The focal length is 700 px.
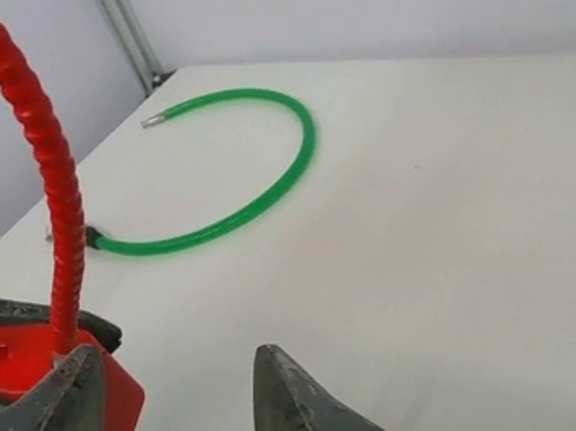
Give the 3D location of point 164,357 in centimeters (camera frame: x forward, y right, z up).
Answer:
(55.0, -10.0, -11.4)

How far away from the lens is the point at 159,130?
873mm

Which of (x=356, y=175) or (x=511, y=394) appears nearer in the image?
(x=511, y=394)

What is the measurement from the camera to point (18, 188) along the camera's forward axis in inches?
35.33

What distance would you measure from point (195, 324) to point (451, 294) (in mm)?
202

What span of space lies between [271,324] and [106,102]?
1.911 ft

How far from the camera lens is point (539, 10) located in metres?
0.70

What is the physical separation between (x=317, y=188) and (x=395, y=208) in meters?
0.09

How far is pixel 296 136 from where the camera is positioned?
75.0 centimetres

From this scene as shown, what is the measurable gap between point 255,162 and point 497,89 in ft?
0.78

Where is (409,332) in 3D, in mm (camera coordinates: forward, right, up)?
(495, 82, -82)

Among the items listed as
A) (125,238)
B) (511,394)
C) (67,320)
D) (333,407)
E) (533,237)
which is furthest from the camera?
(125,238)

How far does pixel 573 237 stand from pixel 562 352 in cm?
10.4

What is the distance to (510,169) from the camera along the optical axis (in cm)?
59.9

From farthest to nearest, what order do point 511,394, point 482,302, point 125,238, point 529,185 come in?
point 125,238
point 529,185
point 482,302
point 511,394

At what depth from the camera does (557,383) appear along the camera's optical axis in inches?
16.99

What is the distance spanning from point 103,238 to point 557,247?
0.42 metres

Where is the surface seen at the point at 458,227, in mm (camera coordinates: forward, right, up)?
(565, 128, -11)

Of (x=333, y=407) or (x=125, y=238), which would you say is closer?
(x=333, y=407)

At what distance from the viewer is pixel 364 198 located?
2.068 feet

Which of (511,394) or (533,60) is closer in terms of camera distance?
(511,394)

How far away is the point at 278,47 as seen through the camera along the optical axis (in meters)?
0.90

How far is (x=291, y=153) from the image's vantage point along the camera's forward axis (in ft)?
2.39
